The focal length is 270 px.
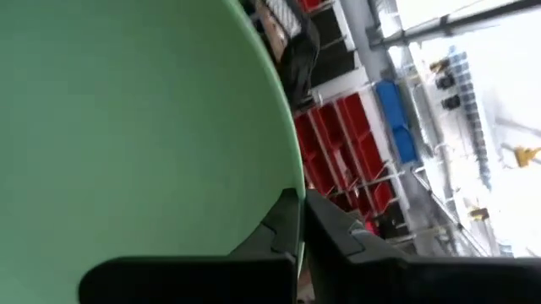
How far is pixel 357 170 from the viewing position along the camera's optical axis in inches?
144.52

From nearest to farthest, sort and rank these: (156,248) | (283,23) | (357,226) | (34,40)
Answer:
(357,226) < (34,40) < (156,248) < (283,23)

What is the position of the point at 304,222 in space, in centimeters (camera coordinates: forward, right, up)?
(8.7, 1.0, -2.2)

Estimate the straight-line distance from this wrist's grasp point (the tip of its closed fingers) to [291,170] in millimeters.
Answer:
13

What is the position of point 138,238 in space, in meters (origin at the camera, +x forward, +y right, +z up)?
(0.141, -0.070, -0.044)

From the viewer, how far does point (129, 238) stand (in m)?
0.14

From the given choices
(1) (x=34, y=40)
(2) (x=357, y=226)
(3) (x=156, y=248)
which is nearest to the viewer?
(2) (x=357, y=226)

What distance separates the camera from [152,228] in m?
0.14

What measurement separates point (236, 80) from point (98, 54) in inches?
2.45

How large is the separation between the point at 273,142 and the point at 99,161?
8.9 cm

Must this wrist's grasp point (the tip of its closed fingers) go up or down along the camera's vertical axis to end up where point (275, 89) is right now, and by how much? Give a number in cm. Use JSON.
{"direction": "up", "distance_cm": 4.2}

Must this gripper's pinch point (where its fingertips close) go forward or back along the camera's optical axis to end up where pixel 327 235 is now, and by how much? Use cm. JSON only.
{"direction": "back", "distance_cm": 4.2}

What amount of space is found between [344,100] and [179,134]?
138.07 inches

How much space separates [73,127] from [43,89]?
1.9 centimetres

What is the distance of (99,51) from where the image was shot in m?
0.12

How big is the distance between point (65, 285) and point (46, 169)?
0.198 ft

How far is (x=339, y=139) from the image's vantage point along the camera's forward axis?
3641mm

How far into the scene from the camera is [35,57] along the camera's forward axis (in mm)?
115

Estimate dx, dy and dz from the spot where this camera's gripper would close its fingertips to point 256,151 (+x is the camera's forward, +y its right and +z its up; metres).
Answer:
(0.011, -0.017, 0.019)

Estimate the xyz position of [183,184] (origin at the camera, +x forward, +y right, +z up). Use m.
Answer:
(0.137, -0.045, -0.016)

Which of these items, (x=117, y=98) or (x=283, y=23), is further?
(x=283, y=23)

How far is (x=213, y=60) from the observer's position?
10.9 cm

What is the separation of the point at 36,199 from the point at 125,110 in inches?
2.59

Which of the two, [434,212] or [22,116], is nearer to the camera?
[22,116]

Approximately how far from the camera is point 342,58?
3.49 metres

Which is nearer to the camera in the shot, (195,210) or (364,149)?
(195,210)

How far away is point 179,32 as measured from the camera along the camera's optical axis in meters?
0.11
